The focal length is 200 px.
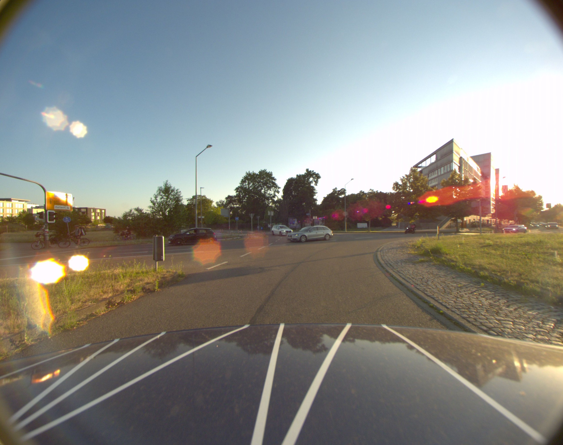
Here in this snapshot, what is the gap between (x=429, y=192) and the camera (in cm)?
3725

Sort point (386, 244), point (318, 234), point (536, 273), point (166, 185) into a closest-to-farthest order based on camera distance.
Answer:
point (536, 273), point (386, 244), point (318, 234), point (166, 185)

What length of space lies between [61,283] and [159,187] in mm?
25944

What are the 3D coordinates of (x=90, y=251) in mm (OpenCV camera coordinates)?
(-14277, 1985, 14676)

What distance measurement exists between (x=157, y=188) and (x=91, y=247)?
41.8 feet

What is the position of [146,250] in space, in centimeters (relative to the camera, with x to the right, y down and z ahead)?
(-1003, 187, 1457)

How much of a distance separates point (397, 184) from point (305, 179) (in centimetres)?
2030

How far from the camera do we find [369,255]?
9.77 metres

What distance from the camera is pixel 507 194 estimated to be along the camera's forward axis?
53.1 m

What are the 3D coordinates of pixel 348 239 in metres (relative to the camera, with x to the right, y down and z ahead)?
(6.60, 1.49, 19.69)

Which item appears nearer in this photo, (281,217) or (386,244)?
(386,244)

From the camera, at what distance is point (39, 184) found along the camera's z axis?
15.7 meters

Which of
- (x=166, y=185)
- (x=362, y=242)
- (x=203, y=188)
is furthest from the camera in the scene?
(x=203, y=188)

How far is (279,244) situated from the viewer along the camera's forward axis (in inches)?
654

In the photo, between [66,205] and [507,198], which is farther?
[507,198]

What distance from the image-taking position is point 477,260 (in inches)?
266

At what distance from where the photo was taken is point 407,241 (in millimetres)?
16307

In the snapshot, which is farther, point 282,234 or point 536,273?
point 282,234

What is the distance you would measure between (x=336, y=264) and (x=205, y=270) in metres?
5.12

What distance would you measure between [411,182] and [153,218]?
150ft

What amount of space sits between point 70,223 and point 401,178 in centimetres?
5471

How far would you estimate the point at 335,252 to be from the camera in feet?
36.7

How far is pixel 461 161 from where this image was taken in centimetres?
7045
